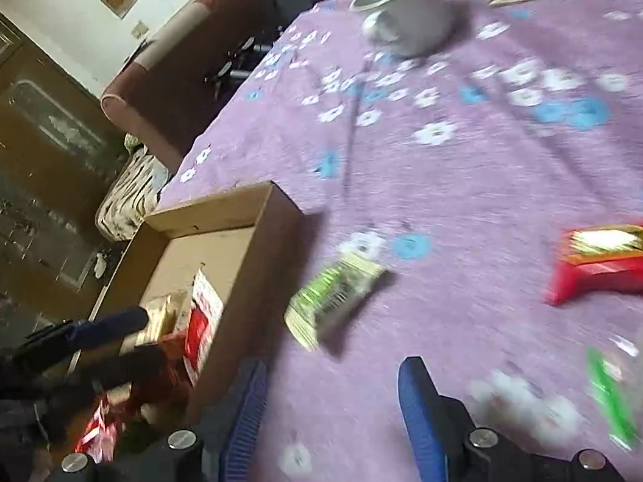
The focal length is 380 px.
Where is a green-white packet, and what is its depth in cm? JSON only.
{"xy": [334, 298], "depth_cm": 18.8}
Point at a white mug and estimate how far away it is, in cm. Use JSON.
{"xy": [405, 11], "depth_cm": 25.1}
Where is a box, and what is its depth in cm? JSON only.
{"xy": [237, 223], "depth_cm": 29.5}
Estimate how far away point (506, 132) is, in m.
0.190
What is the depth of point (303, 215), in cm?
26.2
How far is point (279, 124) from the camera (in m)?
0.357
